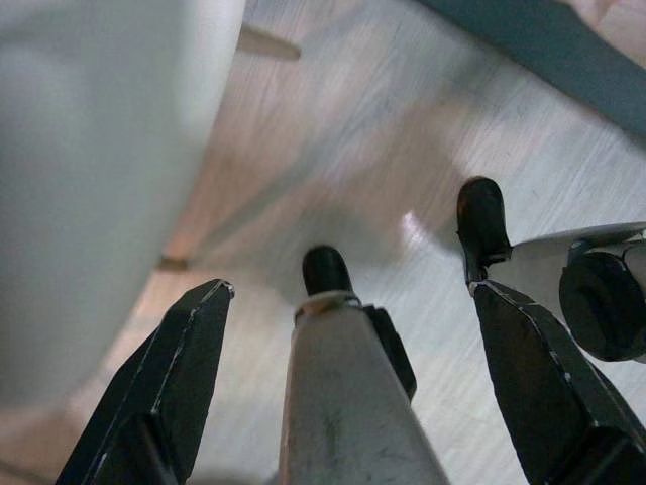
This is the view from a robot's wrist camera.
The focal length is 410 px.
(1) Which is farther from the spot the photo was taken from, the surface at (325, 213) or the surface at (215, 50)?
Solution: surface at (325, 213)
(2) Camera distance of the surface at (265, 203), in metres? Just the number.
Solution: 0.638
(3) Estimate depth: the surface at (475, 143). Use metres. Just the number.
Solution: 0.611
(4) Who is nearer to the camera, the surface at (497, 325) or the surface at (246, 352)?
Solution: surface at (497, 325)
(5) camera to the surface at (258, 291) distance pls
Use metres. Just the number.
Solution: 0.662
